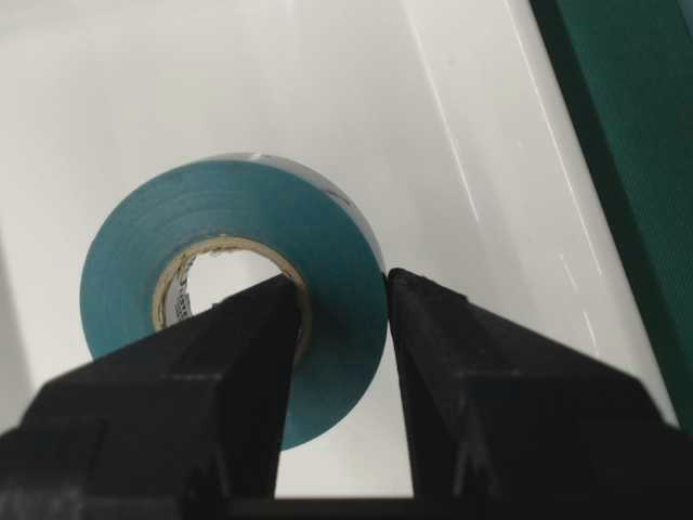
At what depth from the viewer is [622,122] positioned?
265 mm

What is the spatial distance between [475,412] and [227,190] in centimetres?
7.7

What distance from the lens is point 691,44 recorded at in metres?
0.28

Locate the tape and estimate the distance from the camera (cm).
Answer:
[130,260], 14.4 cm

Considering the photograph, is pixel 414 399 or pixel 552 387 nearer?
pixel 552 387

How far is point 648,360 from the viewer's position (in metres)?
0.21

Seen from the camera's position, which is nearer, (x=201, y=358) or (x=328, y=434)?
(x=201, y=358)

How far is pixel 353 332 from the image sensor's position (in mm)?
148

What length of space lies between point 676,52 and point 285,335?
217 mm

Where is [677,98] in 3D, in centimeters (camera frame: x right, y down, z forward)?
(12.9, -6.6, 27.0)

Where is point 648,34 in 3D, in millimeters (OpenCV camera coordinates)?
(119, -92, 274)

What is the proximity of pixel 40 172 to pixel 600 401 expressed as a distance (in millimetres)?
208

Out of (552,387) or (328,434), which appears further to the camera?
(328,434)

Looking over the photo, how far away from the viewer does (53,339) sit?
0.744 ft

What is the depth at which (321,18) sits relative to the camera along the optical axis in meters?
0.26

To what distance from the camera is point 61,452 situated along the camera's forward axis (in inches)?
3.10

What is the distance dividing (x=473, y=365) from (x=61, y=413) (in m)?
0.05

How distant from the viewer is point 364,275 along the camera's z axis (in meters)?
0.15
